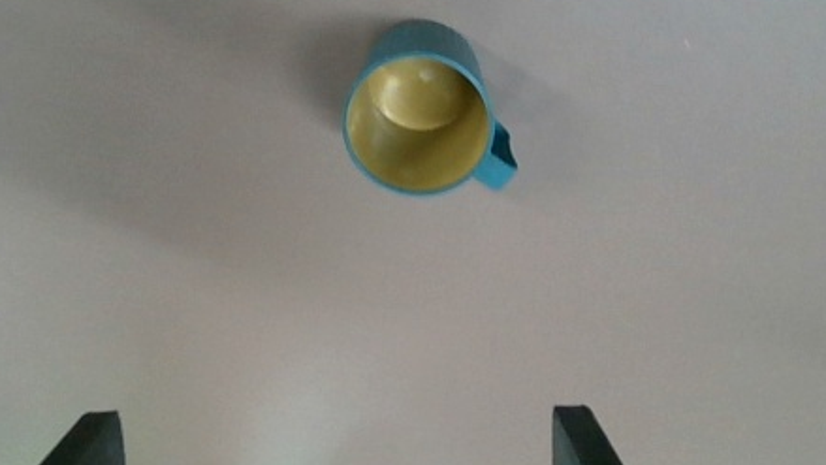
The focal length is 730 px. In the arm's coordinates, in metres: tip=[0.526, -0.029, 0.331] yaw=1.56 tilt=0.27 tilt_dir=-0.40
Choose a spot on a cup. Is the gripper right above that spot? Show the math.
Cup: at (422, 128)
Spot straight below the gripper: (417, 67)
Offset right in the image ≈ 0.004 m
Offset up in the image ≈ -0.041 m
Image right, in the arm's axes = (cos(yaw), sin(yaw)) = (cos(1.56), sin(1.56)) = (0.011, 1.000)
Image up, in the arm's axes = (-sin(yaw), cos(yaw)) = (-1.000, 0.011)
Move = offset right · image right + offset up · image up = 0.004 · (0.011, 1.000) + (-0.041) · (-1.000, 0.011) = (0.041, 0.004) m
New position = tip + move = (0.526, -0.029) + (0.041, 0.004) = (0.567, -0.025) m
Distance to move = √(0.041² + 0.004²) = 0.041 m
Lined up (within 0.02 m)? 0.041 ≥ 0.02, so no
